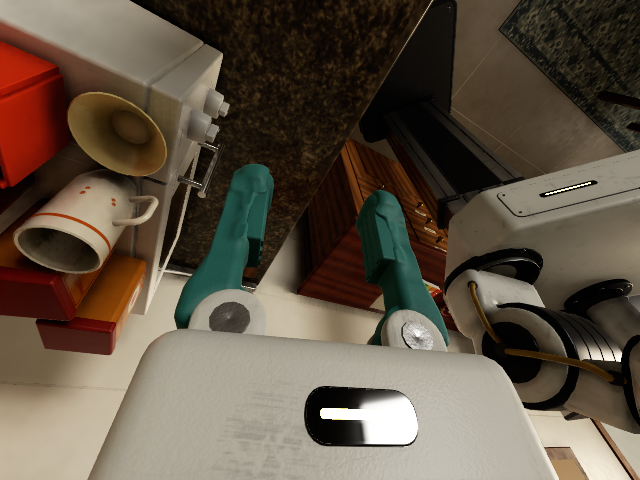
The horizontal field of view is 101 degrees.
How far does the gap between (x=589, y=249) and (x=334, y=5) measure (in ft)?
1.663

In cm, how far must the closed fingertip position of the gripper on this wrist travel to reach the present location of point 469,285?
28.2

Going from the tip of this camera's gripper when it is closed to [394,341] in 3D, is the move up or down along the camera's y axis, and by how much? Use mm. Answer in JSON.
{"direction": "down", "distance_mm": 45}

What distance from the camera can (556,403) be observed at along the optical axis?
0.798 ft

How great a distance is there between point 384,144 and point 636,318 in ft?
4.436

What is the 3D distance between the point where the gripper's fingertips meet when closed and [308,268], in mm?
942

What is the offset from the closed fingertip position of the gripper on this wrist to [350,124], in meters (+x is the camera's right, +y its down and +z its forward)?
(0.065, -0.222, 0.430)

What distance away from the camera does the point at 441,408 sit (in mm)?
47

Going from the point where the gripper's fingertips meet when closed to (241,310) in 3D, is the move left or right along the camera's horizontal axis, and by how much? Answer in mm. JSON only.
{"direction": "left", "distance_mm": 18}

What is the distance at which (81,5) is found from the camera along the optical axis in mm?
299

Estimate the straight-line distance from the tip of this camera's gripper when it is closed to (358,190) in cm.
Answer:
85.3

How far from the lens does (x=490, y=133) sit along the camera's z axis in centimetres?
154.8

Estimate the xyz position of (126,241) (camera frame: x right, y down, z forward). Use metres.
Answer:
(-0.288, 0.002, 0.394)

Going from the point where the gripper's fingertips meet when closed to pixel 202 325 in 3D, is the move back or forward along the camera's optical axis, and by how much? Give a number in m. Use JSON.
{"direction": "back", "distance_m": 0.061}

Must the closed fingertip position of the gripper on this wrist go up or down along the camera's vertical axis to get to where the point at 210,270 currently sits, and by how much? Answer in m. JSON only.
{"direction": "down", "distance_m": 0.027}

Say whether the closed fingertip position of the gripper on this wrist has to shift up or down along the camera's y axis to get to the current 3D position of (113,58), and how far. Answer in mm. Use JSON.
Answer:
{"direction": "up", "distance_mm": 158}

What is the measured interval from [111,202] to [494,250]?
442mm

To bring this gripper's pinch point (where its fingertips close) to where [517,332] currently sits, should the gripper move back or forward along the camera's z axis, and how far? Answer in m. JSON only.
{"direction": "forward", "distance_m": 0.153}

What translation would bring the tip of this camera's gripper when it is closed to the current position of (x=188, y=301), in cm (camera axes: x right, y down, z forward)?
(-3.2, 3.4, -5.6)

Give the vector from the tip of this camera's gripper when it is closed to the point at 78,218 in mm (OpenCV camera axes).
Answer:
(-224, -2, 125)
